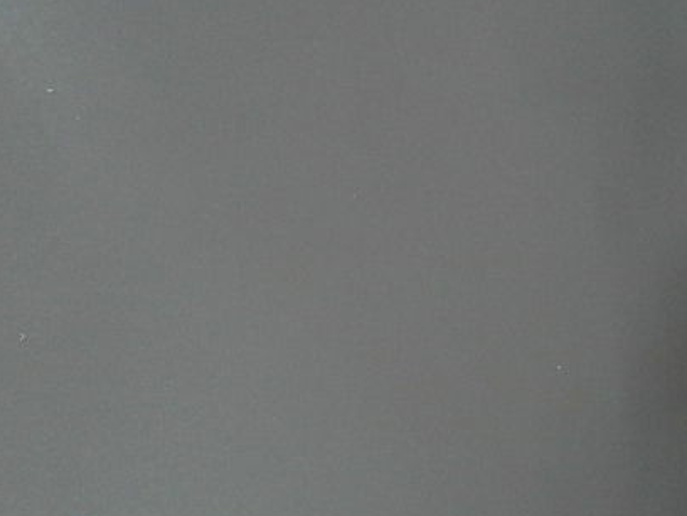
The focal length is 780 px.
[request] Depth reading at the spot at pixel <618, 446>? Give it in centimetres. No need to be exact.
[reply] 36 centimeters
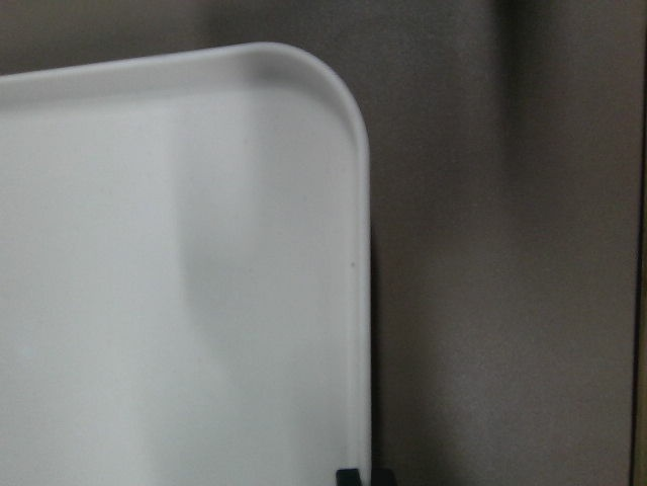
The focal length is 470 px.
[request] Depth reading at the spot at pixel <57, 370>? Give it in centimetres. No need to be exact.
[reply] 20 centimeters
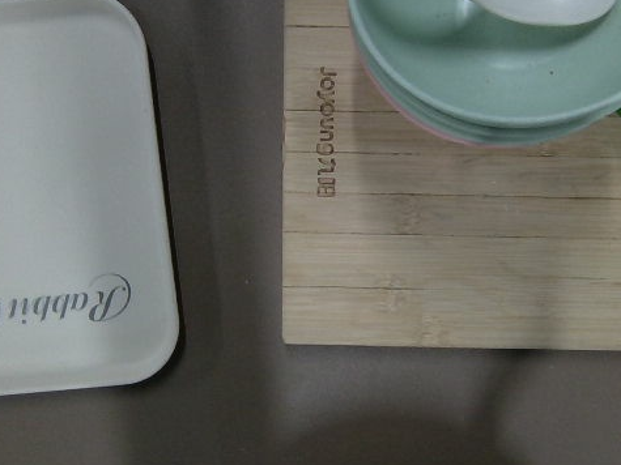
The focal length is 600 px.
[request] Depth reading at the spot at pixel <560, 277>? Give it in centimetres. No need to be exact.
[reply] 33 centimeters
